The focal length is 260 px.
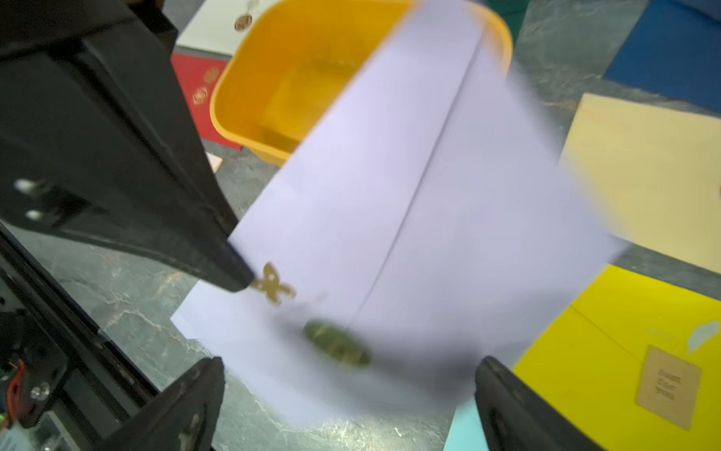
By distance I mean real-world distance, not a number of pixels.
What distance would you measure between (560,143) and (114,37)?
0.289 metres

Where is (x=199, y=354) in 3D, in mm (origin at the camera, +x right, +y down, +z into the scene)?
(-155, 115, 248)

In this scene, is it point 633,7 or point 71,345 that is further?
point 71,345

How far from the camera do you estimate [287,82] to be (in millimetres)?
320

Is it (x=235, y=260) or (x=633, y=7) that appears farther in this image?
(x=633, y=7)

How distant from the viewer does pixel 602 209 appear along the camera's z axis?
21.1 cm

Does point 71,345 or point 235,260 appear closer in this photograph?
point 235,260

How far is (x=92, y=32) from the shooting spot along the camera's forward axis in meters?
0.067

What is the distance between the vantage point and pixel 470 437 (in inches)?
7.40

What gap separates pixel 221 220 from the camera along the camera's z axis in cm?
9.7

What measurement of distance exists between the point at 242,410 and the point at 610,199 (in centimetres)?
33.9

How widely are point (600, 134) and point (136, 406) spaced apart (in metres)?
0.475

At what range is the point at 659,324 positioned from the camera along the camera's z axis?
0.607ft

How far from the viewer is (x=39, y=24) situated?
0.061m

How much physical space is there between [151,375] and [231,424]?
0.101 m

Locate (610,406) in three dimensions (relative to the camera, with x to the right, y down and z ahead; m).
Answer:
(0.159, 0.107, 0.179)

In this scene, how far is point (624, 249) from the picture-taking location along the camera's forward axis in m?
0.201
